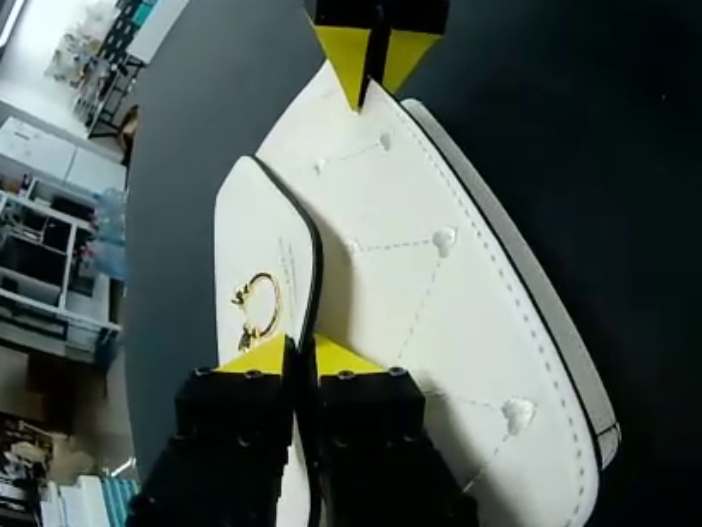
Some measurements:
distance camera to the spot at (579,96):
12.9 cm
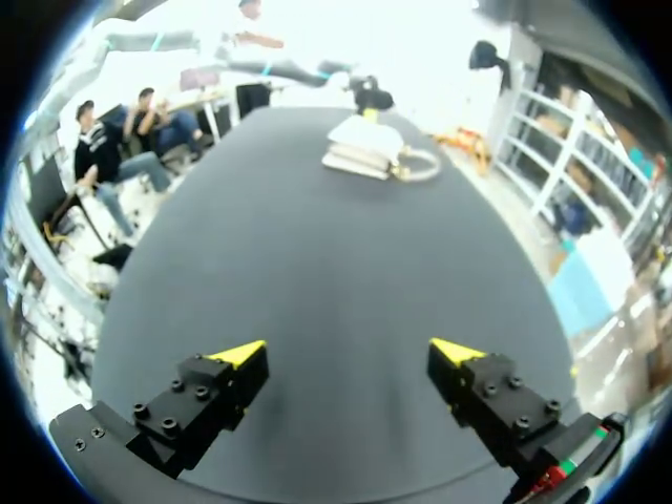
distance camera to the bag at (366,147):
36.3 cm
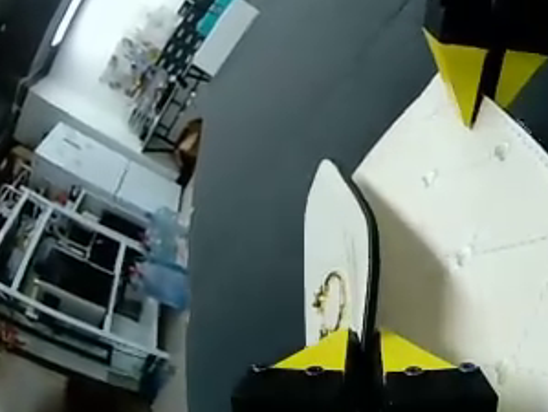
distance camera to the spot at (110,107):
515.8 cm
